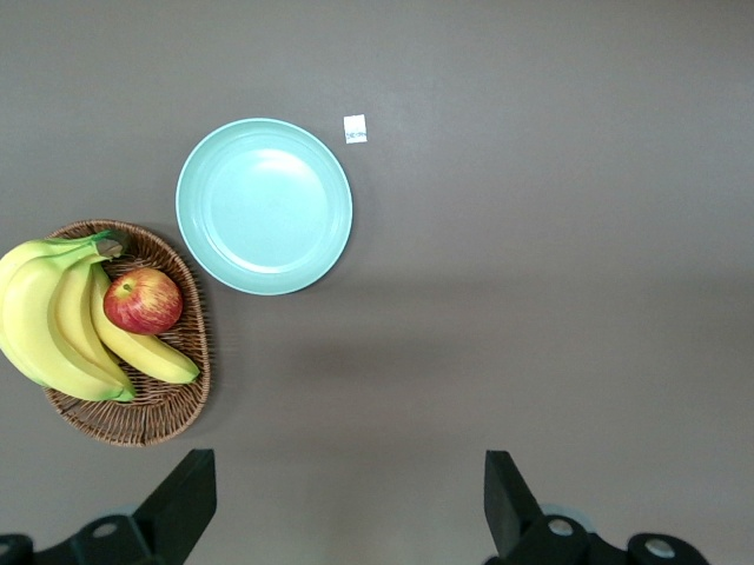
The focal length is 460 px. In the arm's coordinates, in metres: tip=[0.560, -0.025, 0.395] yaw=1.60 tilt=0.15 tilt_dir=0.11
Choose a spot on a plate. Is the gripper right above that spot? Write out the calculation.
Plate: pixel (263, 194)
Going straight down, the gripper lands at: (367, 261)
Offset right in the image ≈ -0.119 m
Offset up in the image ≈ 0.083 m
Image right, in the arm's axes = (cos(yaw), sin(yaw)) = (cos(1.60), sin(1.60)) = (-0.029, 1.000)
Image up, in the arm's axes = (-sin(yaw), cos(yaw)) = (-1.000, -0.029)
Move = offset right × image right + offset up × image up = -0.119 × (-0.029, 1.000) + 0.083 × (-1.000, -0.029) = (-0.080, -0.121) m
Target = tip + move = (0.560, -0.025) + (-0.080, -0.121) = (0.480, -0.146) m
Length of the move = √((-0.080)² + (-0.121)²) = 0.145 m
Lined up (within 0.02 m)? 0.145 ≥ 0.02, so no
